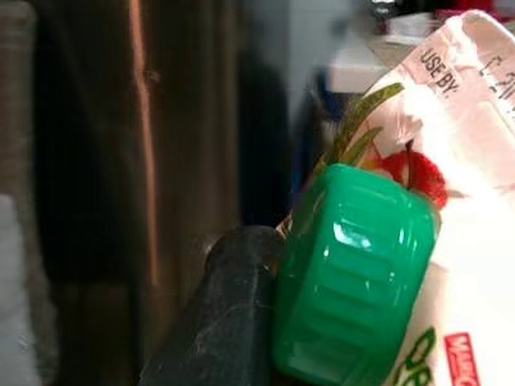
Actual length of the green screw cap, please.
A) 2.8 cm B) 4.9 cm
A
How wide is the green screw cap, for grasping purposes?
1.8 cm
Estimate depth: the green screw cap.
A) 13.5 cm B) 6.2 cm C) 19.8 cm D) 9.2 cm
B
